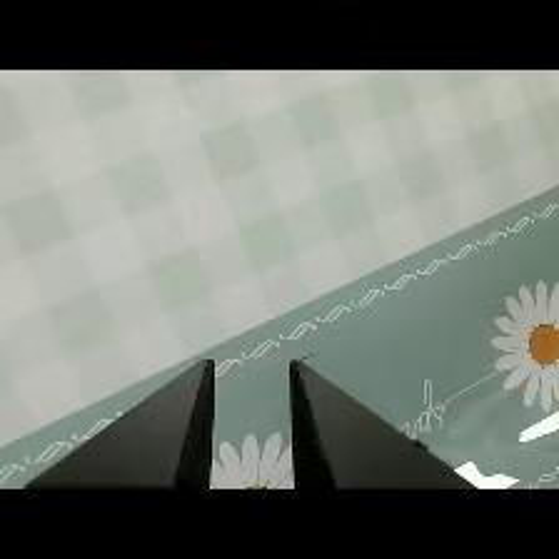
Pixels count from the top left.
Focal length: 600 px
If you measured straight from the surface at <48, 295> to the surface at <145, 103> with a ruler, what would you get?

Estimated: 0.164 m.

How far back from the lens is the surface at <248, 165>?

Approximately 0.484 m.

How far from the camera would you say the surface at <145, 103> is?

Estimated at 0.461 m.

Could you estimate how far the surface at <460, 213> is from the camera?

Roughly 0.545 m.

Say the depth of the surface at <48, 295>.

I'd estimate 0.434 m.

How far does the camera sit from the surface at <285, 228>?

Somewhere near 0.492 m.

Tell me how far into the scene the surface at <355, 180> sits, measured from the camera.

Maybe 0.514 m.

